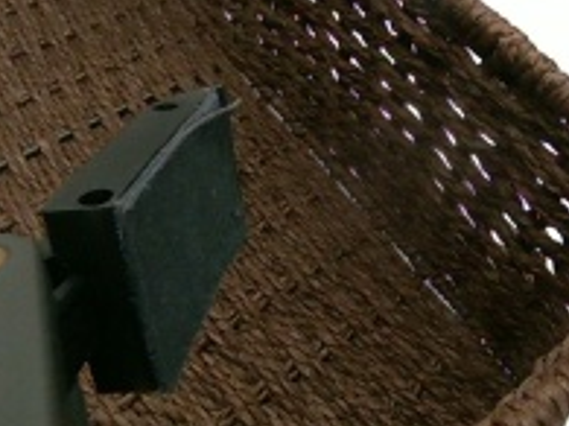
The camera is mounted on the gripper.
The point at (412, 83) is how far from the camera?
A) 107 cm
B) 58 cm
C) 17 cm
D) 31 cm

C

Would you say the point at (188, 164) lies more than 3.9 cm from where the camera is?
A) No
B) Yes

B

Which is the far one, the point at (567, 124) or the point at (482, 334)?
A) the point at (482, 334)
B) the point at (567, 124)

A

